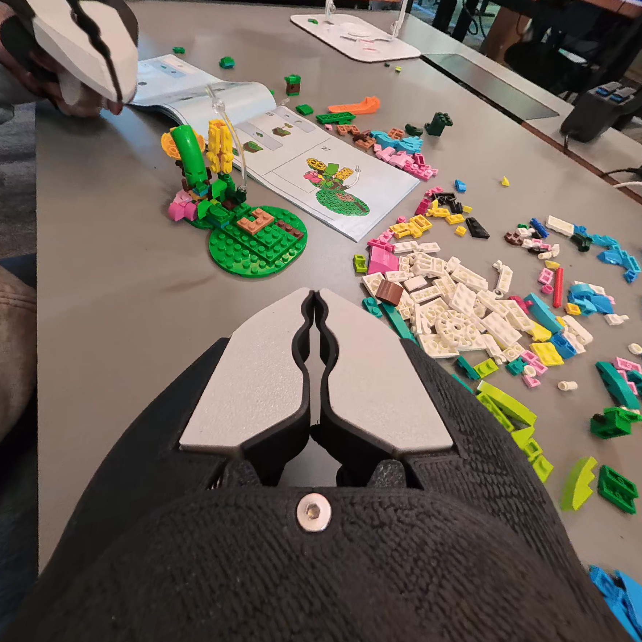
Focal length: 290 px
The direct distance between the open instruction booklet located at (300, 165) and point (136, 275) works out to 0.187 metres.
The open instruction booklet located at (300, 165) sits 0.286 metres from the camera.
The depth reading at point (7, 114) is 0.264 metres.
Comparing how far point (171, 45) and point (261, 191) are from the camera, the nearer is point (261, 191).
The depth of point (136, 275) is 0.194 metres.
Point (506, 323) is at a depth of 0.209 metres.
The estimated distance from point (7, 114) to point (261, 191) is 0.254 metres.
